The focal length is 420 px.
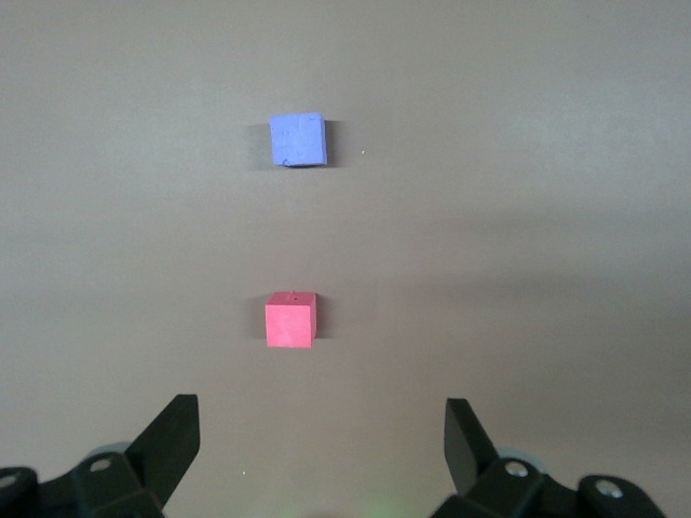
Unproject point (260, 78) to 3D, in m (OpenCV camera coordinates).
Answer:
(-0.115, -0.242, 0.543)

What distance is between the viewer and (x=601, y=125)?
21.22 inches

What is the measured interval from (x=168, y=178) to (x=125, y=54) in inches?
6.54

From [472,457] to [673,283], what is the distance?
62.0 centimetres

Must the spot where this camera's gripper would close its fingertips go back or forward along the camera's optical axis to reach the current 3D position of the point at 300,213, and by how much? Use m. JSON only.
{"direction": "forward", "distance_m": 0.413}

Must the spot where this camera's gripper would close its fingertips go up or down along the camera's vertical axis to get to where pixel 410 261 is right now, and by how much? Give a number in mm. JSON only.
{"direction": "up", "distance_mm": 65}

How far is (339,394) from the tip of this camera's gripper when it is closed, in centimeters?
48.6

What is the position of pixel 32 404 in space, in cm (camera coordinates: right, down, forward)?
(-49.9, 22.2, 65.5)

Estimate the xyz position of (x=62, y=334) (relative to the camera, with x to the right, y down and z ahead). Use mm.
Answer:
(-435, 107, 629)

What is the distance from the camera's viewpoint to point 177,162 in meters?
0.57

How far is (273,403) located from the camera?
0.64 m

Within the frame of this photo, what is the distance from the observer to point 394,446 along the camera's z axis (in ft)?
2.12

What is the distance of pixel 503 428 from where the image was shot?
0.63 metres

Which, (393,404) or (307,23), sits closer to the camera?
(307,23)

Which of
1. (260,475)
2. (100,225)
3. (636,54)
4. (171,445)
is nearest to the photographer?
(171,445)

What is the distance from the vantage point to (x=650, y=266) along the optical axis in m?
0.57

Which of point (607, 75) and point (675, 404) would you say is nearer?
point (607, 75)

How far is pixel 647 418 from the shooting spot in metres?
0.62

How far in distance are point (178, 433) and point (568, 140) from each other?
577mm

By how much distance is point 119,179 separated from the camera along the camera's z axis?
577 millimetres

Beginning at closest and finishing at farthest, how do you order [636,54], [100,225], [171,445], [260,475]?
[171,445]
[636,54]
[100,225]
[260,475]

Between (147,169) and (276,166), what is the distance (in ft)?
0.59

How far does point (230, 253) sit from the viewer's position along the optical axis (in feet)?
1.95

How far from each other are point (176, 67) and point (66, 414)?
1.824 feet

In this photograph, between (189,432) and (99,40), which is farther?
(99,40)

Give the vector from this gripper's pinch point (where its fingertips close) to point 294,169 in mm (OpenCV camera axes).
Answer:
(-64, -189, 402)

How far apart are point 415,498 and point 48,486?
0.67m
